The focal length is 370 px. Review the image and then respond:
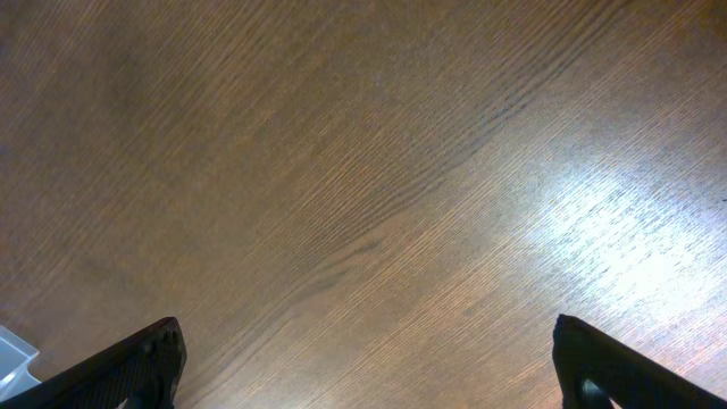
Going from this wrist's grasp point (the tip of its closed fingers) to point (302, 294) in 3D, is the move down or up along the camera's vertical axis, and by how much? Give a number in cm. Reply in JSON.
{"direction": "down", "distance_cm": 4.5}

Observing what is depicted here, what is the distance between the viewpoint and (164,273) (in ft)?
1.053

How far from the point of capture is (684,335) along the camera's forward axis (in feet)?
1.047

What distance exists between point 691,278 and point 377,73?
312 millimetres

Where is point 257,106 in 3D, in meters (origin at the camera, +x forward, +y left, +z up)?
(0.284, 0.079, 0.075)

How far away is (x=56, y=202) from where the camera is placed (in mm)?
308

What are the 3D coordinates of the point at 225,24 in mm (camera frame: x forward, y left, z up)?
(270, 99, 132)

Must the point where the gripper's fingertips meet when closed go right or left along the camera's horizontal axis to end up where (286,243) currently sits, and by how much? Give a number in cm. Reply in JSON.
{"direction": "left", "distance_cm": 6.2}

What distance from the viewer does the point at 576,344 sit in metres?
0.082

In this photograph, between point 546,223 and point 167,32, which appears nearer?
point 167,32

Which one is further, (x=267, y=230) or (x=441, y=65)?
(x=267, y=230)

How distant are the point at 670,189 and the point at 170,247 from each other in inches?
16.23

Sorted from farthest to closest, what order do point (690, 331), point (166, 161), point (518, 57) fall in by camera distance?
point (690, 331) > point (166, 161) > point (518, 57)

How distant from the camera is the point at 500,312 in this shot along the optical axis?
0.320 m

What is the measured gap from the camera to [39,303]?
1.090 feet

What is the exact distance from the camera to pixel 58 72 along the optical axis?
282mm

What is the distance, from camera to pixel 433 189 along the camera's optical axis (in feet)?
0.970

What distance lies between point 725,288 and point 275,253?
1.246ft

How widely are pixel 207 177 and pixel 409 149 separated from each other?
6.48 inches

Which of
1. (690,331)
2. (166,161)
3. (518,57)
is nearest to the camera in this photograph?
(518,57)

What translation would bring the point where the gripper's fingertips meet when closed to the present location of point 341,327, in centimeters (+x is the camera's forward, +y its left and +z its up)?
(23.4, 1.7, -7.6)

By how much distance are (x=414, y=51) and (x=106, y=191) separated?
10.76 inches

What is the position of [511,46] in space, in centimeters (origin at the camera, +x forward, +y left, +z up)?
(26.8, -11.1, 11.5)

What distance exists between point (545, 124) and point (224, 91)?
24.8 cm

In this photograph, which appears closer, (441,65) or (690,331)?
(441,65)

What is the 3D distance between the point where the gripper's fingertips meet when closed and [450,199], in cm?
21.8

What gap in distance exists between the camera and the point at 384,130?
0.936ft
